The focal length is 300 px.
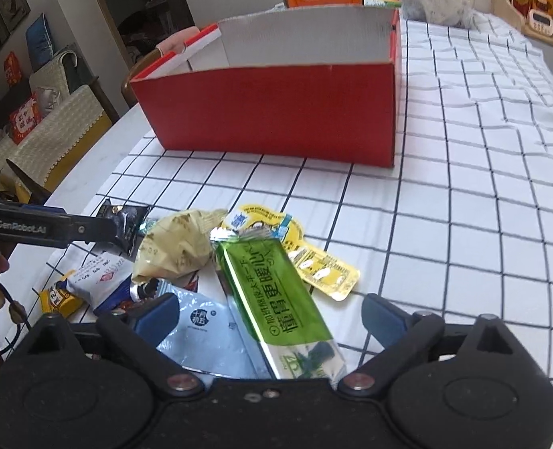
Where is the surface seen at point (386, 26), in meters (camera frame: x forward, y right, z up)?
(0.315, 0.148, 0.264)

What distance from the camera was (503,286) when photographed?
0.171m

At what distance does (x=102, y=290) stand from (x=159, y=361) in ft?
0.625

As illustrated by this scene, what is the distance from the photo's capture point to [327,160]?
288mm

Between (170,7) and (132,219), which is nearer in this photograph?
(132,219)

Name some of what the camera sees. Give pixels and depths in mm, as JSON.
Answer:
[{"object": "crumpled beige wrapper", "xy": [176, 243], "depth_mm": 210}, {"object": "yellow packet", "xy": [318, 268], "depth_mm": 205}, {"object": "green packet", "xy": [274, 286], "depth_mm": 180}]

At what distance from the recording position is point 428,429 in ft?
0.127

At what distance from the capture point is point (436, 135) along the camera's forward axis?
0.924 ft

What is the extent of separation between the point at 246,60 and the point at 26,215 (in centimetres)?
41.4

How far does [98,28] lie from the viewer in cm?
151.4

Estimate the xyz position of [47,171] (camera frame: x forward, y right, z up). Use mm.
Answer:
(1420, -1408, 328)

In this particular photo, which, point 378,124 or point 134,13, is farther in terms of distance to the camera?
point 134,13

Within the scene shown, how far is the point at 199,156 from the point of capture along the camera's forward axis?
34.1cm

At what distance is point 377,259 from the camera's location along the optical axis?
8.35 inches

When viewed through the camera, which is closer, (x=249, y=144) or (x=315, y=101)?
(x=315, y=101)

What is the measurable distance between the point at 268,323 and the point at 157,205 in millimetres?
204

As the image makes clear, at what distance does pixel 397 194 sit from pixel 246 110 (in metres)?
0.158

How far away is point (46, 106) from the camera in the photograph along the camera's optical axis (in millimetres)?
1492
